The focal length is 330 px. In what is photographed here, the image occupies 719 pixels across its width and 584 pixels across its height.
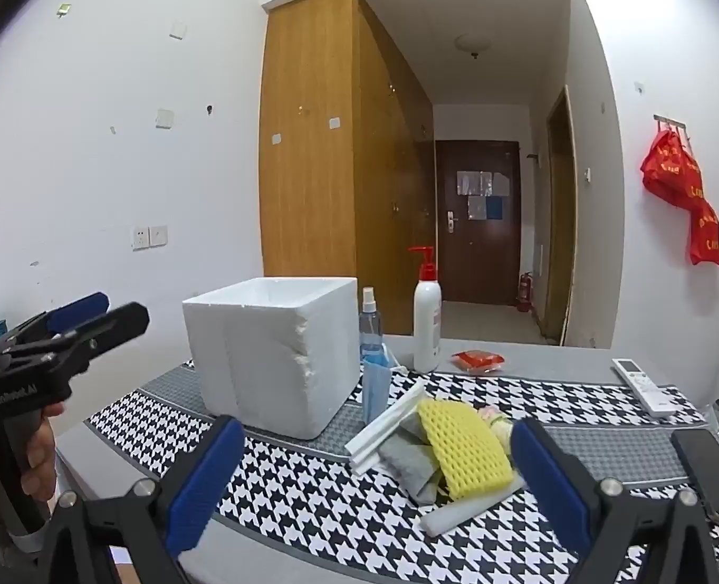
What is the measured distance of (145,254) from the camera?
1.104 metres

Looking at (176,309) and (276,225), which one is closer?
(176,309)

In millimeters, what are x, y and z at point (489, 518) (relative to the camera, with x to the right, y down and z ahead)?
(110, 190, 209)

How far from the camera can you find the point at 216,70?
1271mm

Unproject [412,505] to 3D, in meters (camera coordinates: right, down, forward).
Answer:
(0.045, 0.187, 0.238)

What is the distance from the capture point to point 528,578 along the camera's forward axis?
0.139 m

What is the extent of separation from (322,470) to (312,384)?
0.093m

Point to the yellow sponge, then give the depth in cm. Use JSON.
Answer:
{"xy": [463, 449], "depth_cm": 25.5}

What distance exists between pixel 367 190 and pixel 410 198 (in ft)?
3.374

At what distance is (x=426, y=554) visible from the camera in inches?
7.19

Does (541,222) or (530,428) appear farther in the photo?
(541,222)

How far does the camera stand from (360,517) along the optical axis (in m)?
0.228

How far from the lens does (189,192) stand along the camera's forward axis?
4.222ft

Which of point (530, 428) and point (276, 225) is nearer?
point (530, 428)

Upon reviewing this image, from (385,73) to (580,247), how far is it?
5.685ft

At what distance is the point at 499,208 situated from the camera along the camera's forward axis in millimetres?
3532

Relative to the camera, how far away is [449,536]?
197 mm

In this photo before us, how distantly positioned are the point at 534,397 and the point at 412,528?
280 millimetres
